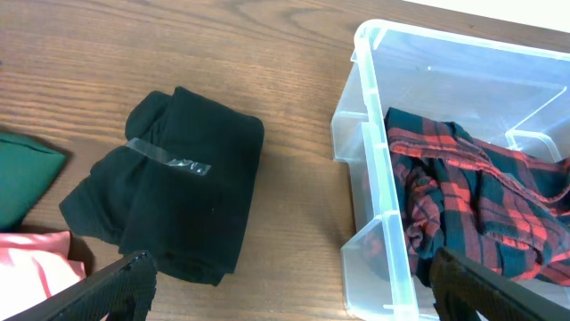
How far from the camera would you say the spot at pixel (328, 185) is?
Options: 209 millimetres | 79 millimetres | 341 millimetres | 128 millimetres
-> 341 millimetres
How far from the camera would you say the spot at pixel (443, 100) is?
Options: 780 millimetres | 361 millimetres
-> 361 millimetres
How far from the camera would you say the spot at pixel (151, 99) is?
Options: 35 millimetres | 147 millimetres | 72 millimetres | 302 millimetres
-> 302 millimetres
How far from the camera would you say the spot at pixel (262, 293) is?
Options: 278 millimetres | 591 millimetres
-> 278 millimetres
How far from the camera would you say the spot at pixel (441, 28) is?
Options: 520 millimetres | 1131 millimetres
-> 520 millimetres
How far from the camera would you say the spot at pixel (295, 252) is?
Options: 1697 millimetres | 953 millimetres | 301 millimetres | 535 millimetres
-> 301 millimetres
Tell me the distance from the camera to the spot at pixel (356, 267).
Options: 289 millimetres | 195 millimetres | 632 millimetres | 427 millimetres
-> 289 millimetres
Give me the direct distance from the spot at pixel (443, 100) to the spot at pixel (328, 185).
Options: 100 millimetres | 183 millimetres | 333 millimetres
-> 183 millimetres
